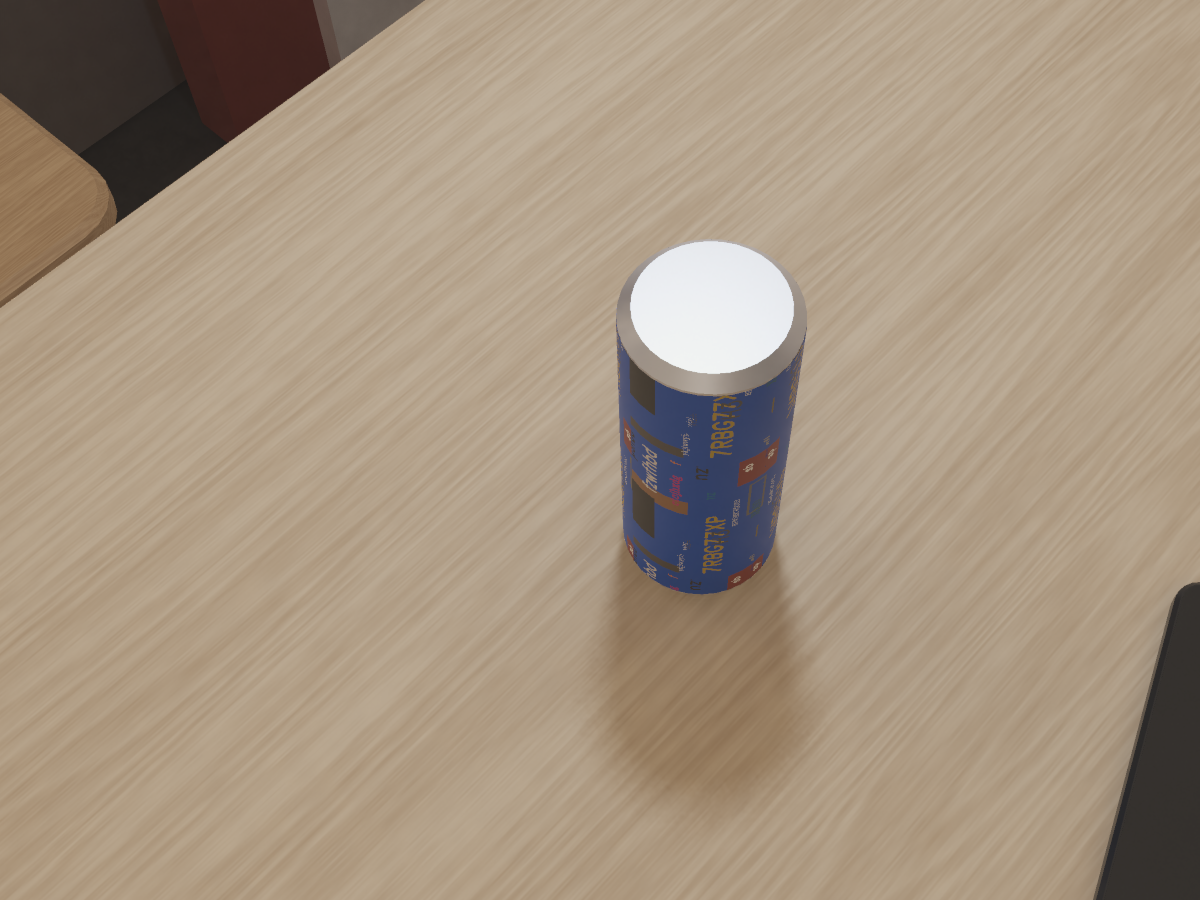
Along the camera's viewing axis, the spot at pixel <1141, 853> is 461 mm out.
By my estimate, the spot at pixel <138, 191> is 1625 mm from the camera.
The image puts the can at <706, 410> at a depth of 413 mm.
